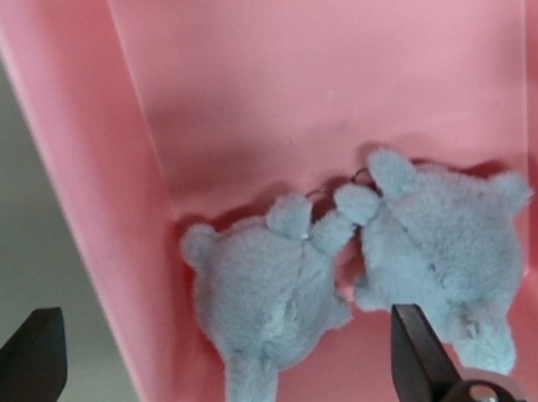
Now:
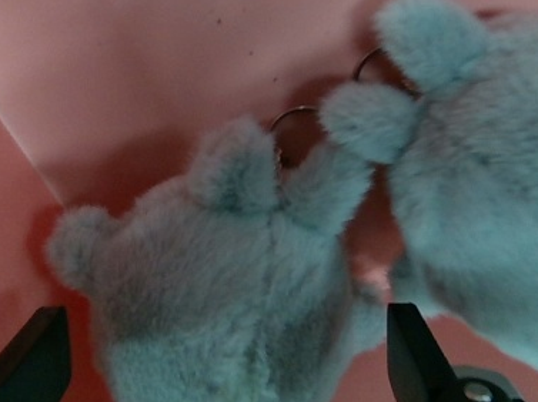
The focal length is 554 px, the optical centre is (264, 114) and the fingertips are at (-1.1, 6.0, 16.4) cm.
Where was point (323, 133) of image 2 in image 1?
[334, 205]
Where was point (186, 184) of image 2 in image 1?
[265, 220]
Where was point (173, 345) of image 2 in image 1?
[253, 294]
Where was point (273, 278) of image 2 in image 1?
[302, 271]
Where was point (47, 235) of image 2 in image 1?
[182, 236]
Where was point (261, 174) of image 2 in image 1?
[304, 221]
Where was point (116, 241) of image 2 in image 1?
[223, 243]
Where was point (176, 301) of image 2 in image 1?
[256, 274]
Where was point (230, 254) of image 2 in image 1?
[284, 256]
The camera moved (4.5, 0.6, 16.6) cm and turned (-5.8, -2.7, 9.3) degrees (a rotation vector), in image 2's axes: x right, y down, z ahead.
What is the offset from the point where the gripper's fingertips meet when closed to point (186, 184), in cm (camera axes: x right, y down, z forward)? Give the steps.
In image 1: (265, 220)
Lens distortion: small
Corrected for the turn = (265, 220) rotated by (5.8, 2.7, -9.3) degrees = (303, 160)
Disparity in x = 303 - 186 = 117 px
Pixels from centre = 303 - 264 = 39 px
Depth = (focal length * move right - pixels from centre * move ahead) / disparity = (554 * 4.5 - 39 * 16.6) / 117 = (2493 - 647.4) / 117 = 1845.6 / 117 = 15.8 cm
Right of the camera = (x - centre x) * depth / focal length = (186 - 264) * 15.8 / 554 = -2.2 cm
Down from the camera = (y - centre y) * depth / focal length = (184 - 114) * 15.8 / 554 = 2.0 cm
From the fingertips = (right, down, depth) - fingertips = (-2.2, 2.0, 15.8) - (-1.1, 6.0, 16.4) = (-1.1, -4.0, -0.6) cm
Is that point where the fingertips would close? no
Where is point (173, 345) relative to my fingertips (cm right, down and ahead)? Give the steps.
In image 1: (253, 294)
Lens distortion: small
Corrected for the turn = (253, 294) rotated by (5.8, 2.7, -9.3) degrees = (303, 232)
Disparity in x = 303 - 173 = 130 px
Pixels from centre = 303 - 264 = 39 px
Depth = (focal length * move right - pixels from centre * move ahead) / disparity = (554 * 4.5 - 39 * 16.6) / 130 = (2493 - 647.4) / 130 = 1845.6 / 130 = 14.2 cm
Right of the camera = (x - centre x) * depth / focal length = (173 - 264) * 14.2 / 554 = -2.3 cm
Down from the camera = (y - centre y) * depth / focal length = (345 - 114) * 14.2 / 554 = 5.9 cm
From the fingertips = (right, down, depth) - fingertips = (-2.3, 5.9, 14.2) - (-1.1, 6.0, 16.4) = (-1.2, -0.1, -2.2) cm
Is that point where the fingertips would close? yes
